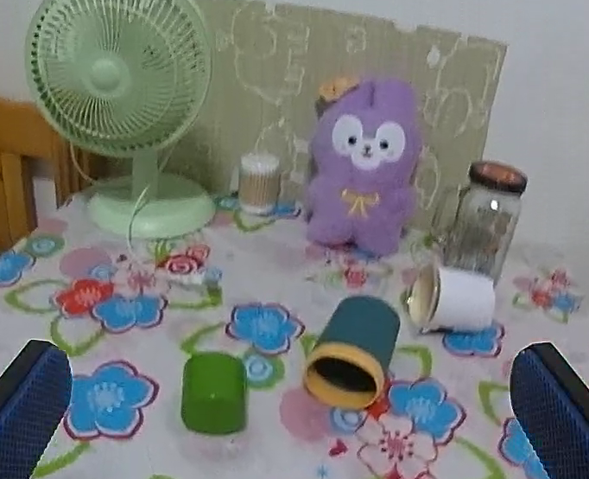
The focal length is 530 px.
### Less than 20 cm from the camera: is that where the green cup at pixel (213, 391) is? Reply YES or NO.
NO.

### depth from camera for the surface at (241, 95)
72.1 cm.

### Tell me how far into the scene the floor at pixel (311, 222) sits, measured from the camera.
Can't see any floor.

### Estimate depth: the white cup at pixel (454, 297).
51.0 cm.

